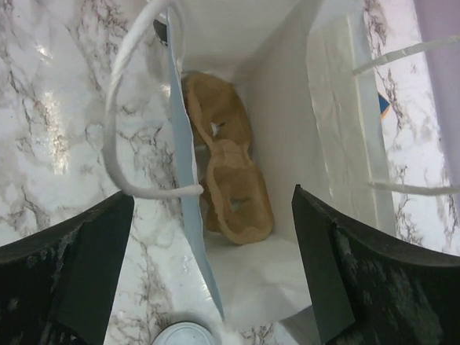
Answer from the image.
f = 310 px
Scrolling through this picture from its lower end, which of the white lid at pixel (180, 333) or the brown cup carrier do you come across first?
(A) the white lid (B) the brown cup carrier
A
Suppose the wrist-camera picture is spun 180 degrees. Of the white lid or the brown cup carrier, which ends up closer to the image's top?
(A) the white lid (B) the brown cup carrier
A
